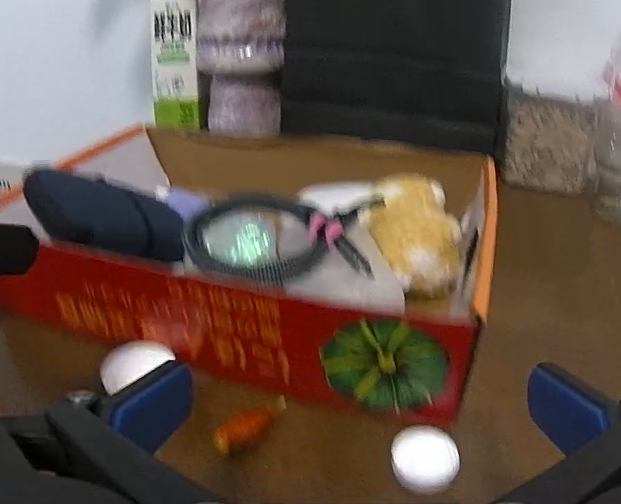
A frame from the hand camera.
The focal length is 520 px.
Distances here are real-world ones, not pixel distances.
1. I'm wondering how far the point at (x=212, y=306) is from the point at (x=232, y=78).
46.0 cm
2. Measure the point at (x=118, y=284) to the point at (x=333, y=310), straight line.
11.7 cm
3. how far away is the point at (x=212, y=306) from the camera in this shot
24.2 cm
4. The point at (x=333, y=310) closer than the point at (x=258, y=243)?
Yes
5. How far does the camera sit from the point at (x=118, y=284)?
25.8 cm
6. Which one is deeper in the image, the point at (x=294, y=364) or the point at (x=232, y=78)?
The point at (x=232, y=78)
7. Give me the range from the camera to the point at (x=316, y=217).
30.7 cm
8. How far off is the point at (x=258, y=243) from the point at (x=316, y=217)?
3.8 cm
